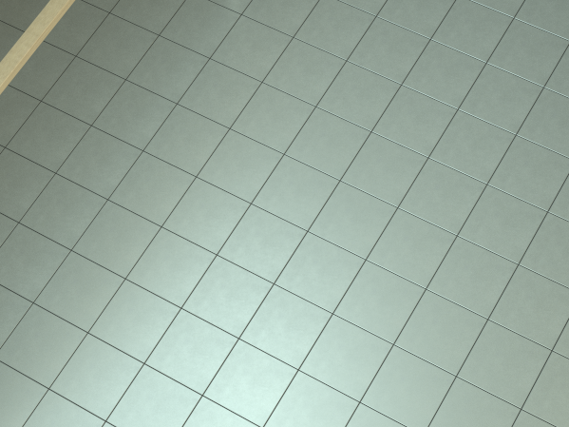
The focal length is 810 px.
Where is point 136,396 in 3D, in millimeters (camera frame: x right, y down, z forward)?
(-685, 823, 3647)

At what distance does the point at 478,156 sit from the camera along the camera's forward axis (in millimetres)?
4203

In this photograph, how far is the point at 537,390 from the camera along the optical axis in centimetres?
354

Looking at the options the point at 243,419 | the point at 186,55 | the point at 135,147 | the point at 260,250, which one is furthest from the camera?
the point at 186,55

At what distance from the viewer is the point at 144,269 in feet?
13.1

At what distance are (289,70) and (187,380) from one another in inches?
69.9

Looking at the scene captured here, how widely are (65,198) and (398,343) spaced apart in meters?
1.83

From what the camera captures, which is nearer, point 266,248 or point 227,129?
point 266,248

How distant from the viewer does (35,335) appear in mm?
3844

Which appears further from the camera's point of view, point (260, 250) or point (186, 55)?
point (186, 55)

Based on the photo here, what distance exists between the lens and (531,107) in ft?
14.2

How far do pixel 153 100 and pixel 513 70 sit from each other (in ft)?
6.12

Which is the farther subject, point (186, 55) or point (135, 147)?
point (186, 55)

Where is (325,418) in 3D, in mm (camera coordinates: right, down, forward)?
(182, 904, 3530)

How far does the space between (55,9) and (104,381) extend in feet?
5.14

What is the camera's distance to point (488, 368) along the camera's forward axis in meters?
3.61

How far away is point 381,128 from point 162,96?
1.15 meters

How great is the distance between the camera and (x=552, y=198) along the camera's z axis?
405cm

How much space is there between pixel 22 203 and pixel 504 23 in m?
2.67

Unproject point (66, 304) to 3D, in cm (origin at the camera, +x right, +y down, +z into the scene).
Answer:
(-105, 44, 392)

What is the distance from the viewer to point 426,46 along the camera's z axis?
4.58m

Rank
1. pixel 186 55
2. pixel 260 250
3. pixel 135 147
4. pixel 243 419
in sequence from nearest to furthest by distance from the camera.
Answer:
1. pixel 243 419
2. pixel 260 250
3. pixel 135 147
4. pixel 186 55

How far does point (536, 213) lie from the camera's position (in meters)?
4.01
